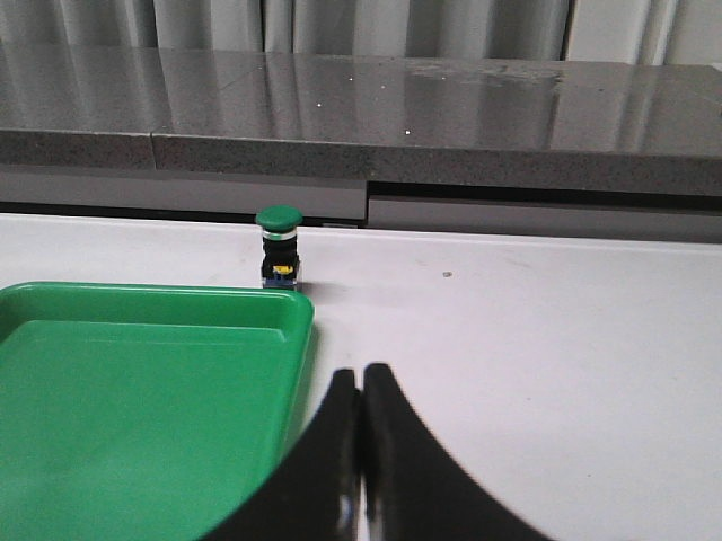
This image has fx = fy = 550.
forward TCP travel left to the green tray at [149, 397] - 21.8 centimetres
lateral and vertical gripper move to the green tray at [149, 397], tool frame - 14.3 centimetres left, 14.7 centimetres down
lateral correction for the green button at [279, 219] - left
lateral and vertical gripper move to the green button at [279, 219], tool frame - 6.8 centimetres left, 5.6 centimetres down
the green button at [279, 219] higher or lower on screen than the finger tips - higher
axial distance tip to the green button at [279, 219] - 32.9 centimetres
